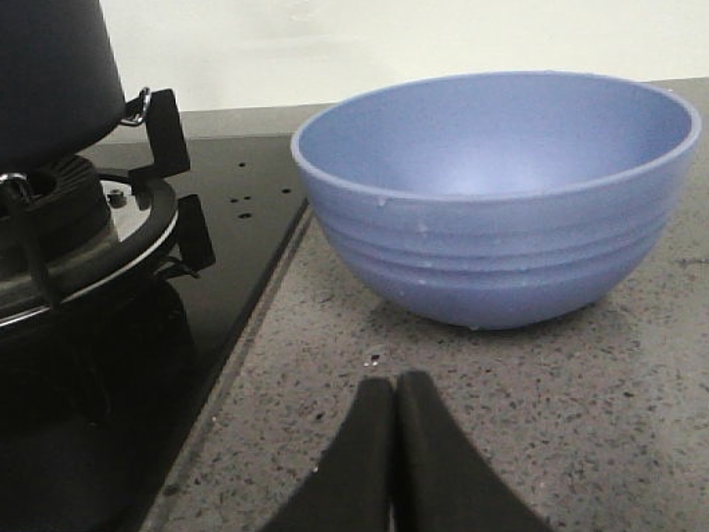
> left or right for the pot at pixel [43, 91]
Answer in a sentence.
Relative to the end effector, the pot at pixel [43, 91] falls on the left.
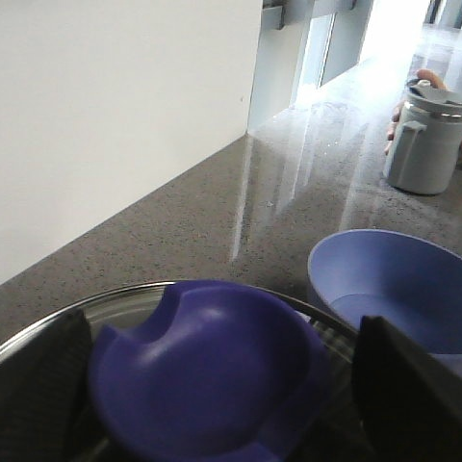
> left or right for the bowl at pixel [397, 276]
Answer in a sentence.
Relative to the end effector, the bowl at pixel [397, 276] falls on the right.
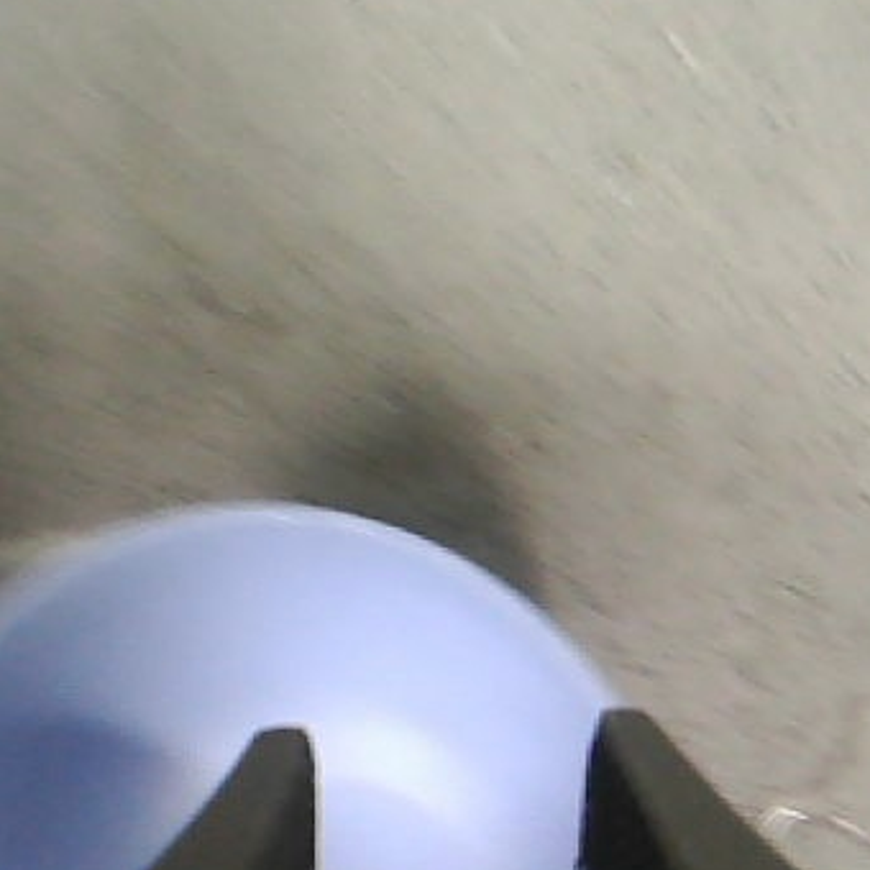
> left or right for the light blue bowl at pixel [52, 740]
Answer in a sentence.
Relative to the end effector, the light blue bowl at pixel [52, 740] falls on the left.
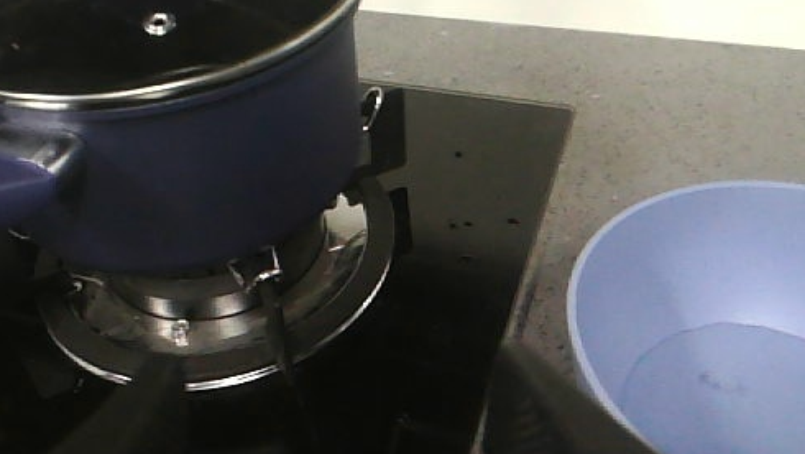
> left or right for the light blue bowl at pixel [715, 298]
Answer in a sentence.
Relative to the end effector, the light blue bowl at pixel [715, 298] falls on the right.
